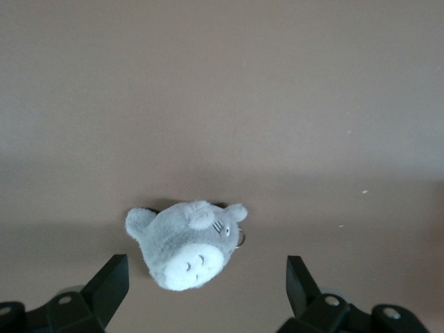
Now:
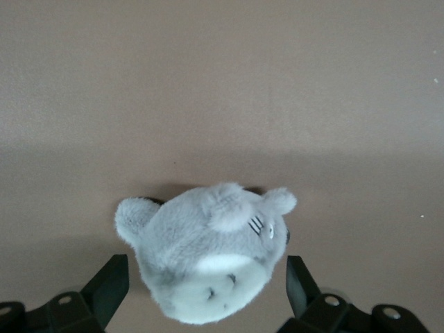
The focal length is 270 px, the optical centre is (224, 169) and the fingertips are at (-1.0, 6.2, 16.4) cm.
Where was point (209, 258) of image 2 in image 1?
[188, 245]
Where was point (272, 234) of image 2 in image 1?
[229, 233]
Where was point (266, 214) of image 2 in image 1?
[224, 220]
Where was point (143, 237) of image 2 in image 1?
[146, 233]
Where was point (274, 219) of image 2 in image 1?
[230, 224]
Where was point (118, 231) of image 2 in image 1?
[127, 230]
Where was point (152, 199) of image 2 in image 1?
[150, 209]
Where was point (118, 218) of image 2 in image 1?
[128, 221]
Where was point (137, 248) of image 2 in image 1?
[141, 240]
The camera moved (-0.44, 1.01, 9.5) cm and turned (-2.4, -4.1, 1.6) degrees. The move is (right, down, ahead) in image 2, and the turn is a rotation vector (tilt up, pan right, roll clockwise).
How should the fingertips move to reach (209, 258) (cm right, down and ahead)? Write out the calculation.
Match in image 1: (188, 245)
Lens distortion: small
Corrected for the turn = (188, 245) rotated by (2.4, 4.1, -1.6) degrees = (210, 233)
Disparity in y = 233 - 258 = -25 px
Pixels from centre = 233 - 169 = 64 px
Depth = (focal length × move down - pixels from centre × move ahead) / disparity = (270 × 1.01 - 64 × 9.5) / (-25) = (272.7 - 608) / (-25) = -335.3 / (-25) = 13.4 cm
Right of the camera = (x - centre x) × depth / focal length = (209 - 224) × 13.4 / 270 = -0.7 cm
Down from the camera = (y - centre y) × depth / focal length = (258 - 169) × 13.4 / 270 = 4.4 cm
From the fingertips = (right, down, depth) - fingertips = (-0.7, 4.4, 13.4) - (-1.0, 6.2, 16.4) = (0.3, -1.8, -3.0) cm
Would closing now pinch that exact spot? no
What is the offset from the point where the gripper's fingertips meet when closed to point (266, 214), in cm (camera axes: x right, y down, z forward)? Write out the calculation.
Match in image 1: (224, 220)
Lens distortion: small
Corrected for the turn = (224, 220) rotated by (2.4, 4.1, -1.6) degrees = (245, 208)
Disparity in x = 245 - 266 = -21 px
Pixels from centre = 245 - 224 = 21 px
Depth = (focal length × move right - pixels from centre × move ahead) / disparity = (270 × (-0.44) - 21 × 9.5) / (-21) = (-118.8 - 199.5) / (-21) = -318.3 / (-21) = 15.2 cm
Right of the camera = (x - centre x) × depth / focal length = (266 - 224) × 15.2 / 270 = 2.4 cm
Down from the camera = (y - centre y) × depth / focal length = (214 - 169) × 15.2 / 270 = 2.5 cm
From the fingertips = (right, down, depth) - fingertips = (2.4, 2.5, 15.2) - (-1.0, 6.2, 16.4) = (3.4, -3.7, -1.2) cm
Would closing now pinch that exact spot? no
